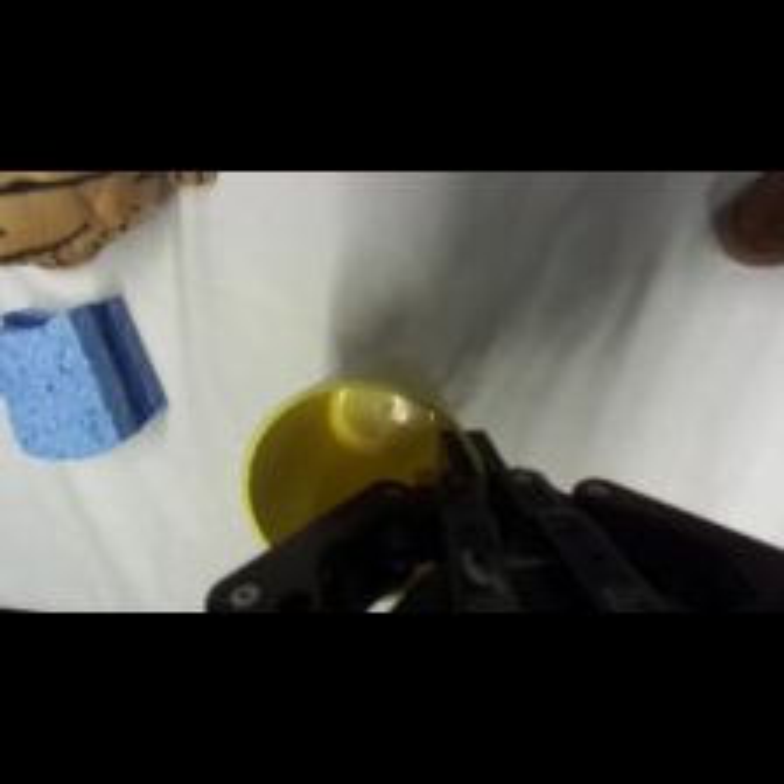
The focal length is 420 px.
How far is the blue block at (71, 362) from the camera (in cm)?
20.7
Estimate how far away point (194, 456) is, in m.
0.268
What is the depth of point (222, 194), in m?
0.209
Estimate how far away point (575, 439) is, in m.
0.244
